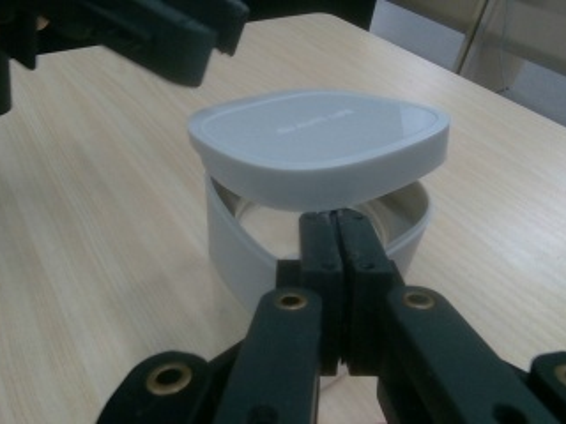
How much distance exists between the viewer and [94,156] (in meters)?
0.307

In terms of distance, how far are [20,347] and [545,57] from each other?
71.06 inches

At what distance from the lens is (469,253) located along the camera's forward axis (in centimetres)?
26.3

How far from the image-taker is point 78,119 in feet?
1.122

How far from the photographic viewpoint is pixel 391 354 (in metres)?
0.069

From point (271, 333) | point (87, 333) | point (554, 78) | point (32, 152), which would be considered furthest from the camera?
point (554, 78)

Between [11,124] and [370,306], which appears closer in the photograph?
[370,306]

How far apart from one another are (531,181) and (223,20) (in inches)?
11.71

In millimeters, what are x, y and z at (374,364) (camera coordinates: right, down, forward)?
(18, 30, 75)

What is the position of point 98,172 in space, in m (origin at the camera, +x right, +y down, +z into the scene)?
(-0.139, -0.030, 0.293)

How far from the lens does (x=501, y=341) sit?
21.6 centimetres

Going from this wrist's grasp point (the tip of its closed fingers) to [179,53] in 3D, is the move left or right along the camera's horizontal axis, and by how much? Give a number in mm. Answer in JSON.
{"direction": "left", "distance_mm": 48}

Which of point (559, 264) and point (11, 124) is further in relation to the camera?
point (11, 124)

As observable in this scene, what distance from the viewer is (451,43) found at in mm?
1853

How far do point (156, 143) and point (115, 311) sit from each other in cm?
15.9

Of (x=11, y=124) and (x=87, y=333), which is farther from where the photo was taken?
(x=11, y=124)

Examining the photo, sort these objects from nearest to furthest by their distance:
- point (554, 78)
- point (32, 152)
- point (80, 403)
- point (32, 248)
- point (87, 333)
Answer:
point (80, 403) → point (87, 333) → point (32, 248) → point (32, 152) → point (554, 78)

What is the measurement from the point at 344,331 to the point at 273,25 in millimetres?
560

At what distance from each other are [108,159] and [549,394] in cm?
31.4

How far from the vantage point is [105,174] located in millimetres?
293

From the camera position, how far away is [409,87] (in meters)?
0.446

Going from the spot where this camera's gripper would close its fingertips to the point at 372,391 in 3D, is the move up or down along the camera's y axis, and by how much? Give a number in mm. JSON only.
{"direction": "down", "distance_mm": 84}

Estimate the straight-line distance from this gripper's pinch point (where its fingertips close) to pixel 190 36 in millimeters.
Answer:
81

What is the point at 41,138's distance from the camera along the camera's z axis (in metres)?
0.318

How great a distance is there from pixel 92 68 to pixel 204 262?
11.59 inches

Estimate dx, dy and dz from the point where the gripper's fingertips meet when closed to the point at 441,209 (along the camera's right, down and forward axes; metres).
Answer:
(0.111, -0.009, 0.182)

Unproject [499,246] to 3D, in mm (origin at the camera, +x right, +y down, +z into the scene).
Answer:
(156, 25, 271)
